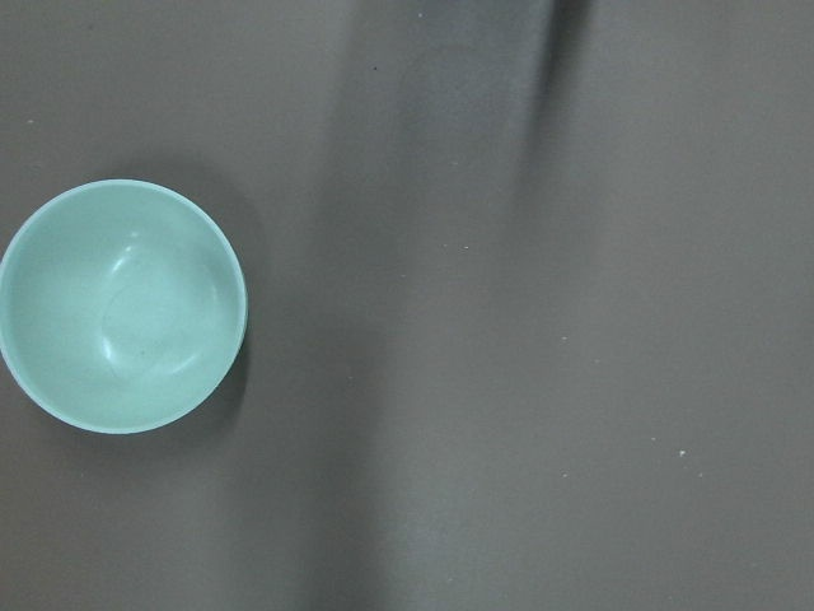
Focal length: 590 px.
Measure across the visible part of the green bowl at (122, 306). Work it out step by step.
Physical size ~ 13.6 cm
Edge pixels: (124, 180), (124, 434)
Size in pixels = 434 - 180 = 254 px
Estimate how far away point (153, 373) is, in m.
0.358
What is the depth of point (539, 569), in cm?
36.0
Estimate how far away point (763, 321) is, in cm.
36.2
